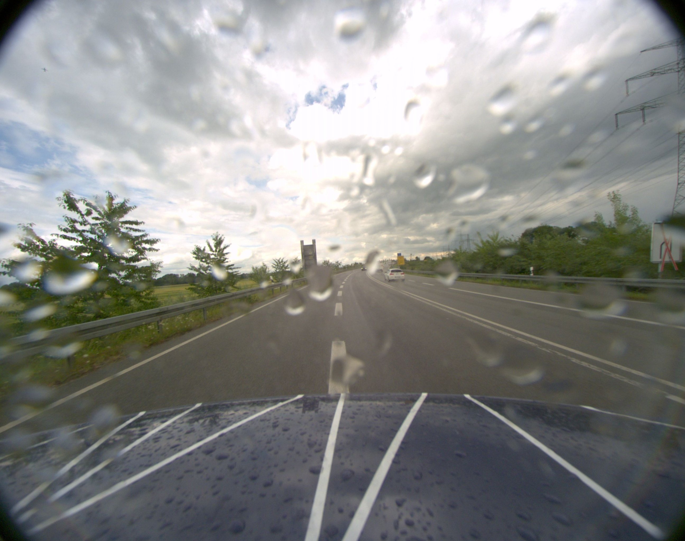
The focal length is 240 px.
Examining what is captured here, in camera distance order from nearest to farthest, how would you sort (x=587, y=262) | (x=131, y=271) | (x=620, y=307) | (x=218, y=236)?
(x=620, y=307), (x=131, y=271), (x=587, y=262), (x=218, y=236)

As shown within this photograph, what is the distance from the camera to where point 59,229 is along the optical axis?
8922 mm

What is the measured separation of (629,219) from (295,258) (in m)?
44.8

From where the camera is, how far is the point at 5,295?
9111 mm

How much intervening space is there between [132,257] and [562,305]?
62.0 feet

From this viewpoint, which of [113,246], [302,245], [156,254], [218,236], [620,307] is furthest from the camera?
[302,245]

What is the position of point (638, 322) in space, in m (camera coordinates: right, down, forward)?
(7.87, 1.33, 6.44)

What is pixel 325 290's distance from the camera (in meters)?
18.7

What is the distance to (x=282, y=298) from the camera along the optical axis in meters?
14.2

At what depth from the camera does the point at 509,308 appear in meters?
9.18

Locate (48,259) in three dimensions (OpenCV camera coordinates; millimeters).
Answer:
(-11234, -532, 9155)

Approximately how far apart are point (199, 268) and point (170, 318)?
51.2ft

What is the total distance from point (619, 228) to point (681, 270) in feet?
11.1

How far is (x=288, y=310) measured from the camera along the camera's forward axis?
10170 millimetres

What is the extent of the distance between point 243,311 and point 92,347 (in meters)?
5.72

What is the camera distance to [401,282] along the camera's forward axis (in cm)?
2517

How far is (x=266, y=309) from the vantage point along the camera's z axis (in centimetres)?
1050

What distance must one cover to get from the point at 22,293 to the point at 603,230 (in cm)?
2956

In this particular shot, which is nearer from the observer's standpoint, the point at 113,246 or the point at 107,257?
the point at 113,246

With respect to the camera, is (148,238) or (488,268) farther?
(488,268)

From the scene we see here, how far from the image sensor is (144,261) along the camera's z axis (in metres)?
12.4

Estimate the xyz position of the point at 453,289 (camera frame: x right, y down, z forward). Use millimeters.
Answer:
(7544, 1118, 16526)

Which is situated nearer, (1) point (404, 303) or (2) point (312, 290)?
(1) point (404, 303)
